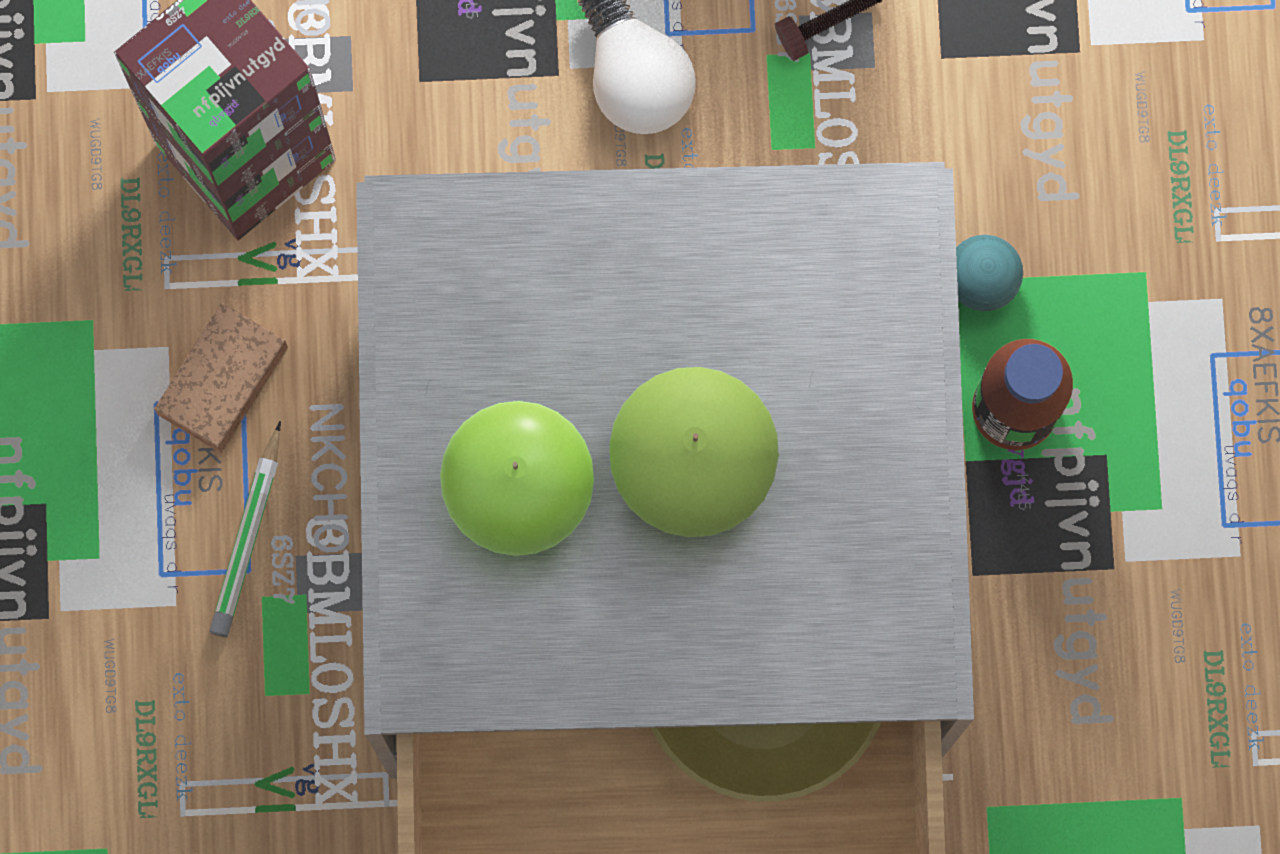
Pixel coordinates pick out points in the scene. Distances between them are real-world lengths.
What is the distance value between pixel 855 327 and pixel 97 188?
0.499m

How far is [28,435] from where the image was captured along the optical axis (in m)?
2.429

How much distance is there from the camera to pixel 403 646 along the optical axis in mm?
2158

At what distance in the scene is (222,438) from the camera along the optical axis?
240.6cm

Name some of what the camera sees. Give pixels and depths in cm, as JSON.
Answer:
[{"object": "bolt", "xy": [812, 27], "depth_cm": 245.3}, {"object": "pencil", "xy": [246, 538], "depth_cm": 241.0}]

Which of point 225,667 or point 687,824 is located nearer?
point 687,824

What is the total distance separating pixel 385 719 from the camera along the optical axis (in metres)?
2.152

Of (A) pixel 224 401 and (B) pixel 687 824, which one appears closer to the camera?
(B) pixel 687 824

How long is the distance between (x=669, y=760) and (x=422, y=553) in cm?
19.5

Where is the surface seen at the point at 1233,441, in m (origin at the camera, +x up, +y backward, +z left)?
(-0.008, -2.432, -0.331)

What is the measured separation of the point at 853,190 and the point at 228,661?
0.468 meters

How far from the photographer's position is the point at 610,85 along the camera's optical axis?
241.3 cm

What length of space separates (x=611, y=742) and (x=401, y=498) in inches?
7.59

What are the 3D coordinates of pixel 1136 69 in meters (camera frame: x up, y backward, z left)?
(0.202, -2.467, -0.281)

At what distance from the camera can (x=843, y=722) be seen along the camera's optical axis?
2158mm

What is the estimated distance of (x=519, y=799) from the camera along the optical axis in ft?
7.428

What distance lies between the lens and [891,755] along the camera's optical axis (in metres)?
2.269
